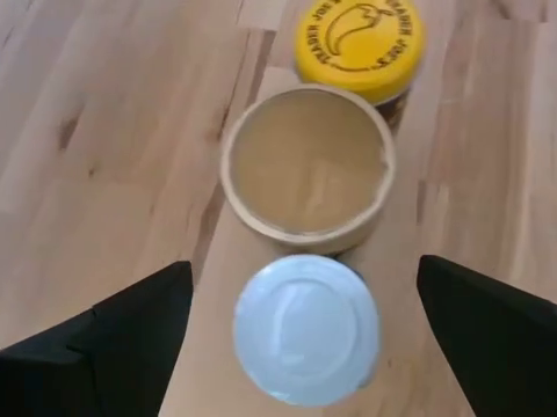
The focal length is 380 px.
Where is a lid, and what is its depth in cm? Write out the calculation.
Pixel: (305, 311)
Endpoints: (234, 330), (378, 330)
Size in pixels = 378 - 234 = 144 px
True size ≈ 4.4 cm
Distance = focal length · true size / size in pixels = 380 · 4.4 / 144 = 11.6 cm
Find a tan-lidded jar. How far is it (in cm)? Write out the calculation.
Pixel: (308, 152)
Endpoints: (232, 128), (383, 203)
Size in pixels = √((383 - 232)² + (203 - 128)²) = 169 px
True size ≈ 5.7 cm
Distance = focal length · true size / size in pixels = 380 · 5.7 / 169 = 12.8 cm
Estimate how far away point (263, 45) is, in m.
0.277
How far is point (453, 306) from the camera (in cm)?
9.0
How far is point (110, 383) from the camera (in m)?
0.068
